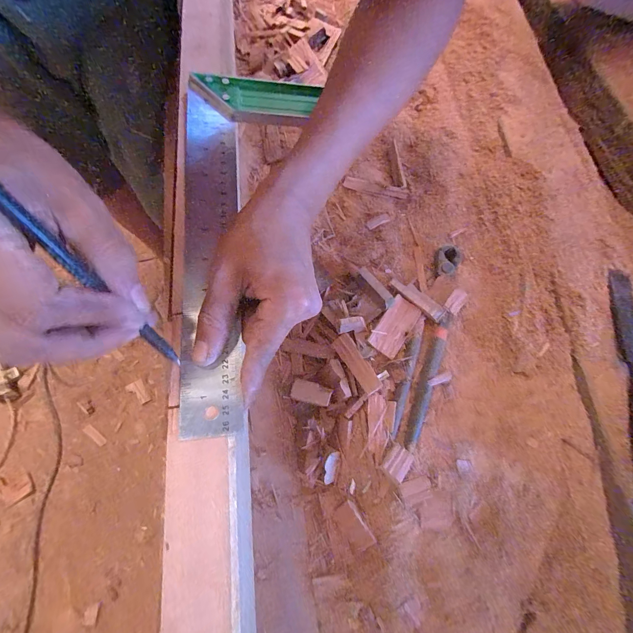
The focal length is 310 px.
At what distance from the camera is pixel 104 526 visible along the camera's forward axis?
85.8cm

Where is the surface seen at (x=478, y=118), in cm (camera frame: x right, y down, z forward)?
(21.9, -26.8, 42.6)

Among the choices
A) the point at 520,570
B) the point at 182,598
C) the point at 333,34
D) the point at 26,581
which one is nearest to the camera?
the point at 182,598

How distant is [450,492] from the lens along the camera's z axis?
28.6cm

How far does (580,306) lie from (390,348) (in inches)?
8.31

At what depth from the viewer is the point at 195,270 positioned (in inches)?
9.06

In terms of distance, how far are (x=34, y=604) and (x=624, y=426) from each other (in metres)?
1.281

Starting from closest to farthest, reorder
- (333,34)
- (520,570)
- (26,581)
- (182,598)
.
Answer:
1. (182,598)
2. (520,570)
3. (333,34)
4. (26,581)

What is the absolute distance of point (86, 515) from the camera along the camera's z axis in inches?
33.63

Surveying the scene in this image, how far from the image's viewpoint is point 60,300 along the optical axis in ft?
0.418

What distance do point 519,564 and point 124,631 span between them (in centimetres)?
103.2

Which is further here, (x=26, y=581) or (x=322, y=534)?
(x=26, y=581)

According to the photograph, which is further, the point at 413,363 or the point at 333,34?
the point at 333,34

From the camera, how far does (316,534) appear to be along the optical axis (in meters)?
0.290

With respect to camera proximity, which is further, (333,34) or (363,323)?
(333,34)

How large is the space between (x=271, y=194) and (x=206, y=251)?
6.7 centimetres

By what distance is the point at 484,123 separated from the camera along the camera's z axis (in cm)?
42.5

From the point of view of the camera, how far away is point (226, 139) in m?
0.269

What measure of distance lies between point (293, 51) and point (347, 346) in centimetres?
43.3

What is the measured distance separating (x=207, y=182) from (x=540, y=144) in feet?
1.393

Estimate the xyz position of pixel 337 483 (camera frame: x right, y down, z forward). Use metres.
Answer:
(0.020, 0.156, 0.294)

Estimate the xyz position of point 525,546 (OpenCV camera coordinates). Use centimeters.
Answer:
(18.9, 20.8, 28.4)

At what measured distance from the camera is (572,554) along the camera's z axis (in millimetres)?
288
